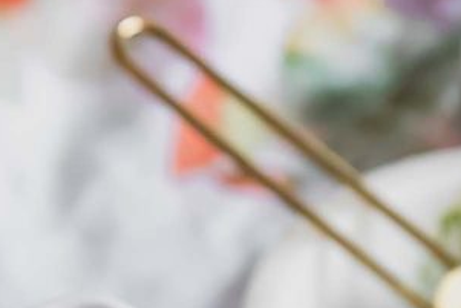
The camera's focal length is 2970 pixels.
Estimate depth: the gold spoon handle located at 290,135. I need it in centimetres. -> 49.2 centimetres or so.
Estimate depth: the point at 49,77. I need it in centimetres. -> 56.2 centimetres or so.
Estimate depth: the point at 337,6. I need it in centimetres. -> 56.9 centimetres or so.
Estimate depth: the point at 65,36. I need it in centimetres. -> 56.7 centimetres or so.
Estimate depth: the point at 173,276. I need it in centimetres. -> 53.0 centimetres or so.
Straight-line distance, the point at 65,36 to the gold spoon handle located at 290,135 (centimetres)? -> They're about 8.9 centimetres apart.
